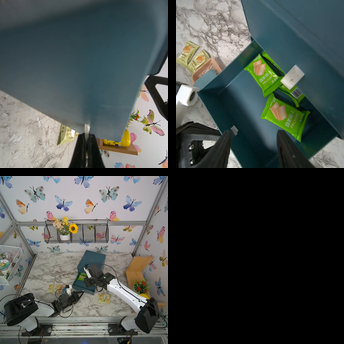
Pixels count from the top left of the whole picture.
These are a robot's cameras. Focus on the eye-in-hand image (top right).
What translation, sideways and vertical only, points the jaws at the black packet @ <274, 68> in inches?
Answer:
2.0 in right and 0.8 in up
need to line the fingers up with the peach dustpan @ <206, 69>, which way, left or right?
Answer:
left
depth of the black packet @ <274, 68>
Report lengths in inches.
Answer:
8.3 in
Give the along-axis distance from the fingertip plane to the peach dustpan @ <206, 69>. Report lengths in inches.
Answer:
9.9 in
